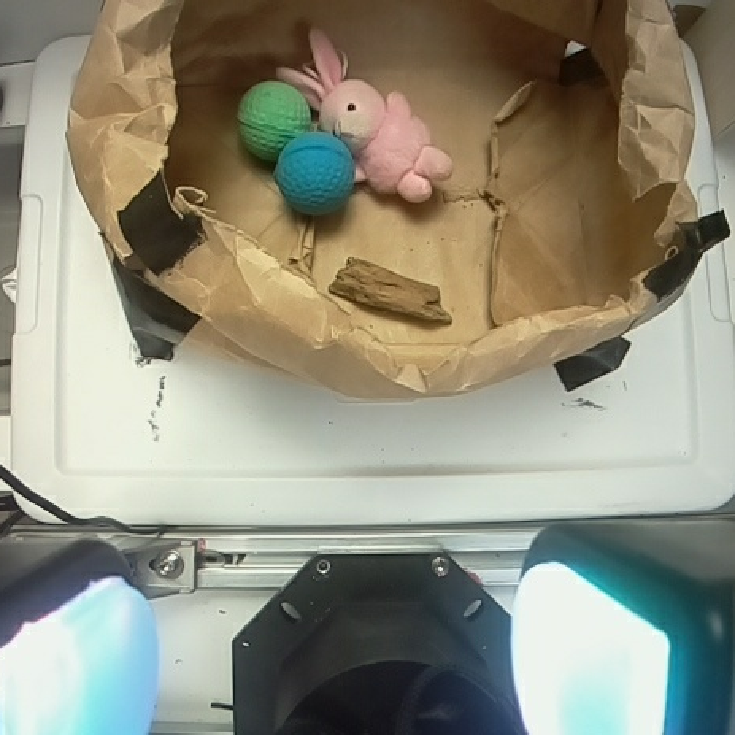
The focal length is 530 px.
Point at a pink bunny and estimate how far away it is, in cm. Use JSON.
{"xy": [383, 134], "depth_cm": 26.8}
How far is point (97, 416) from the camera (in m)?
0.290
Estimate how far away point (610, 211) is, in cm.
28.0
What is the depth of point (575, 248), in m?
0.288
